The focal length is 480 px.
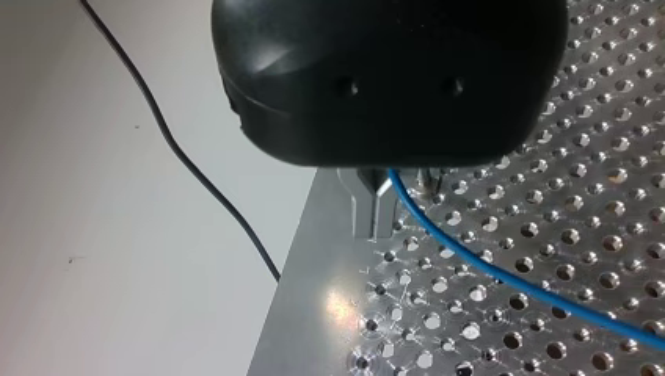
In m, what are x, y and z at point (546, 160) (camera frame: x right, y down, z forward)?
(0.119, -0.024, 0.273)

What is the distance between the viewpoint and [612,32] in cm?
29.8

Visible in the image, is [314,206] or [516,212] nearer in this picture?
[516,212]

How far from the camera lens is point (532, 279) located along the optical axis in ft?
0.812

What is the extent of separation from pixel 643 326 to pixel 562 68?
0.521ft

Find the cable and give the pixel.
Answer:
(508, 278)

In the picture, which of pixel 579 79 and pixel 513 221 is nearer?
pixel 513 221

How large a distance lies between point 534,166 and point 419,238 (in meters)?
0.077

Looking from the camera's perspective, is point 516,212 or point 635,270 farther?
point 516,212

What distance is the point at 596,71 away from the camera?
28.9 cm

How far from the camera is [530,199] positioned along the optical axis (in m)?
0.267

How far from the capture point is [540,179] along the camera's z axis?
0.884 feet

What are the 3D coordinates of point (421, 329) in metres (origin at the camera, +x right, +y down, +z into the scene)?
(0.044, 0.067, 0.252)

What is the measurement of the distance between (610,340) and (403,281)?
103mm

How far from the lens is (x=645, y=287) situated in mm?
235

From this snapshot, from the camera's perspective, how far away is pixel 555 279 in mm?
244

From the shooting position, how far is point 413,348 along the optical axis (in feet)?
0.816
